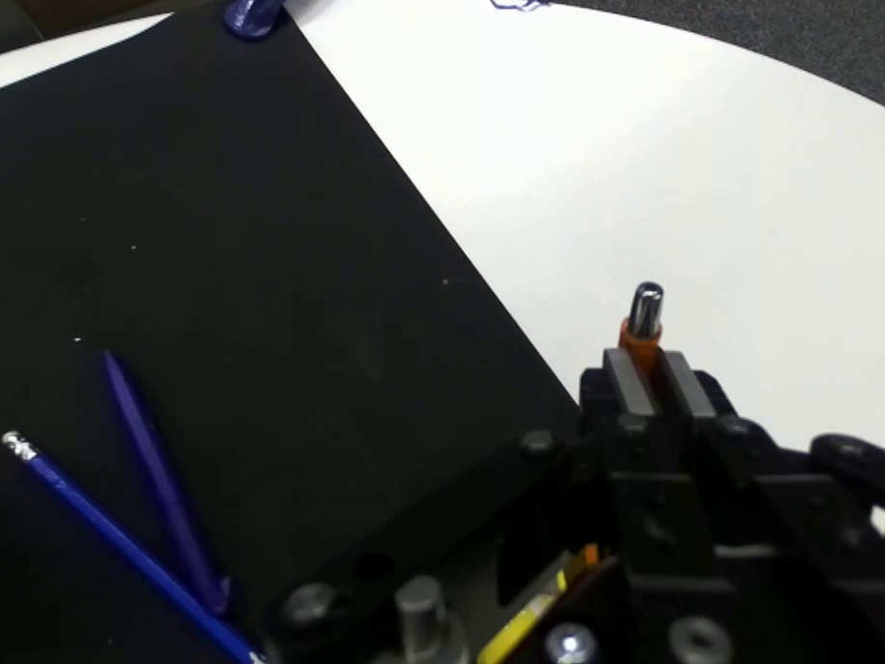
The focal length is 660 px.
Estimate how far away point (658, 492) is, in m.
0.098
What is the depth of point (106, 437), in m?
0.321
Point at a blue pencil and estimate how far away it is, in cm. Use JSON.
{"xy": [222, 633], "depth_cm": 29.2}
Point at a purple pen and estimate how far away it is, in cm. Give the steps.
Pixel: (209, 585)
Endpoints: (103, 363), (223, 613)
Span in the image = √((223 − 103)² + (613 − 363)²) = 277 px
Actual span ≈ 13.5 cm
Depth = focal length × actual span ÷ span in the image = 660 × 13.5 ÷ 277 = 32.2 cm
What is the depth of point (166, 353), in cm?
33.9
